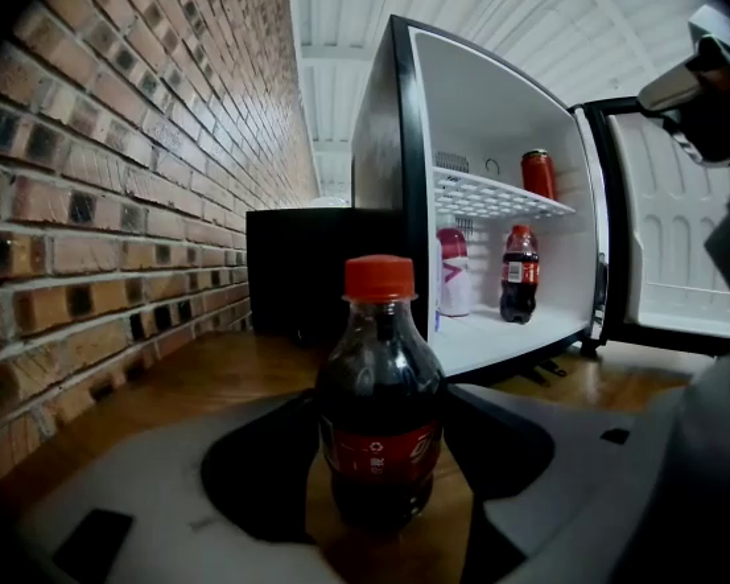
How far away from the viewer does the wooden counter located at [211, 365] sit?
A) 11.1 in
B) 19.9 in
A)
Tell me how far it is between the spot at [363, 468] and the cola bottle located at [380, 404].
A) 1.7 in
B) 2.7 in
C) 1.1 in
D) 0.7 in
A)
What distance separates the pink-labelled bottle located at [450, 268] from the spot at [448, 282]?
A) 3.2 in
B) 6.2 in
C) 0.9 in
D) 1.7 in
C)
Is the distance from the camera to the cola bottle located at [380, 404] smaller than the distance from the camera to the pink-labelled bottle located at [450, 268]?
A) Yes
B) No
A)
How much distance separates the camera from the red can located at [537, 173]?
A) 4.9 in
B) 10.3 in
B)
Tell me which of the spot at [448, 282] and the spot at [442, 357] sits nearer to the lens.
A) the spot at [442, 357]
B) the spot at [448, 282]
A)
